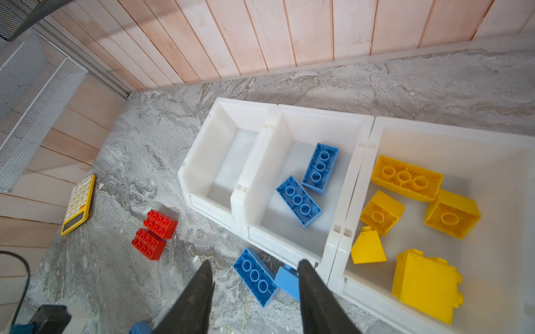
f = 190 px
Vertical direction in the photo, the red lego near x=157, y=221 to the blue lego near x=326, y=153: up.
With respect to the fingertips, the blue lego near x=326, y=153 shows up on the right side of the frame.
With respect to the blue lego near x=326, y=153, the red lego near x=157, y=221 is positioned to the left in the frame.
